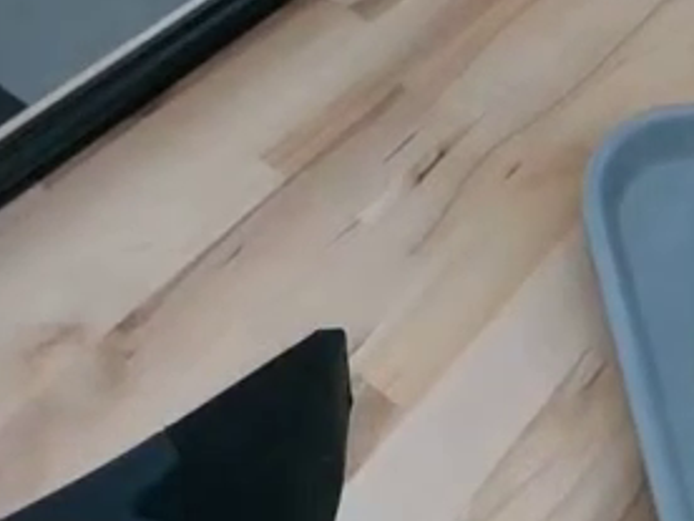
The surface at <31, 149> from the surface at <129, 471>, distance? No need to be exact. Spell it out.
sixteen inches
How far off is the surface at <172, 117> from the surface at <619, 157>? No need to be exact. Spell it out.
ten inches
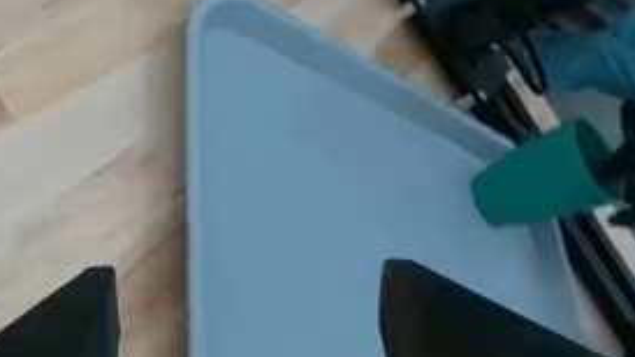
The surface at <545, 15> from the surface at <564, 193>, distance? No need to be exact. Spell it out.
seven inches
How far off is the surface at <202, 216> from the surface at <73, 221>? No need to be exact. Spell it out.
three inches
